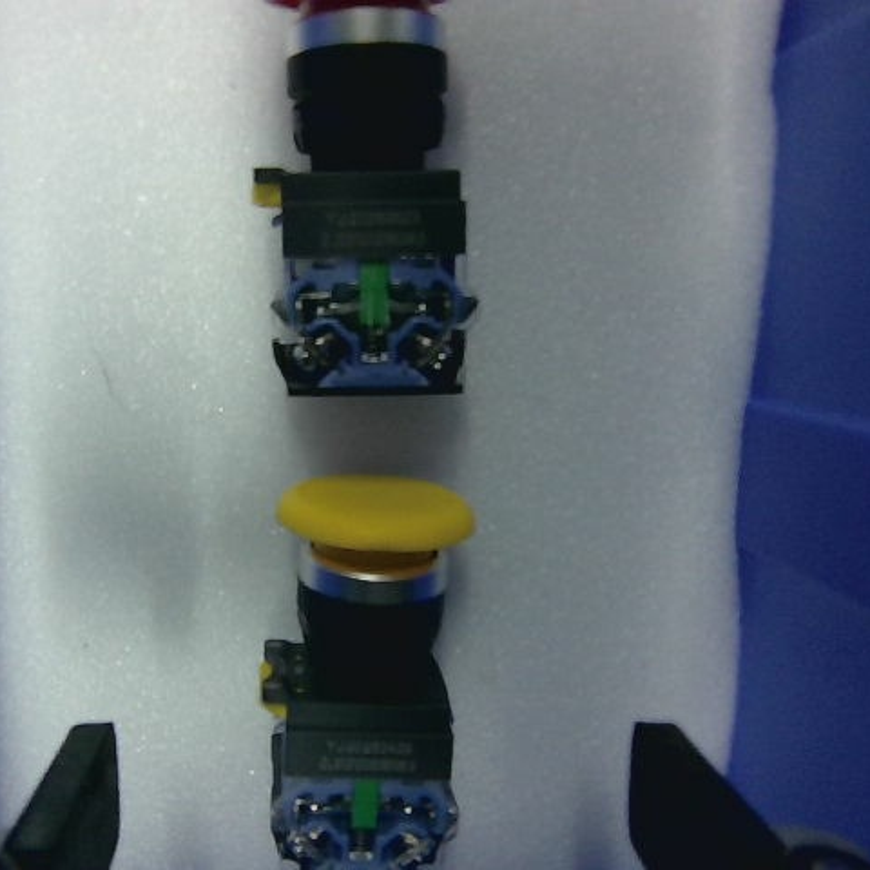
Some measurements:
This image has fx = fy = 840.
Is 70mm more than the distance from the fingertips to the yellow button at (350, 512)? yes
